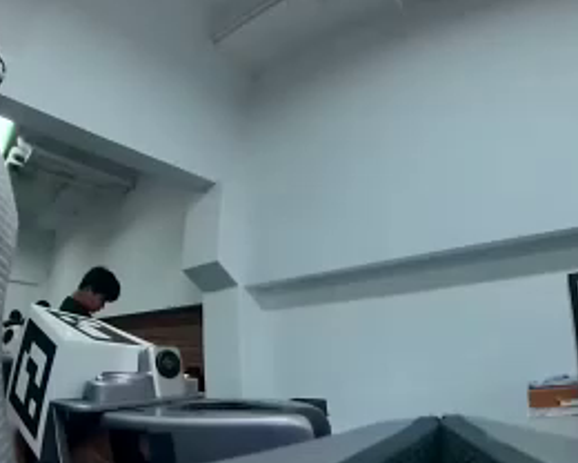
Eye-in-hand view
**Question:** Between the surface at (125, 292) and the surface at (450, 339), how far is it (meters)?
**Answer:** roughly 3.28 m

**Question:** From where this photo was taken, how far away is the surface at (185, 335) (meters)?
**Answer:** roughly 2.78 m

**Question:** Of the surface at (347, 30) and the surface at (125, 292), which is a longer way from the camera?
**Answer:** the surface at (125, 292)

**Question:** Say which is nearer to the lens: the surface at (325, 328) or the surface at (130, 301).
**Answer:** the surface at (325, 328)

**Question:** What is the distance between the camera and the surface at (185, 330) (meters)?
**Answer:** roughly 2.79 m

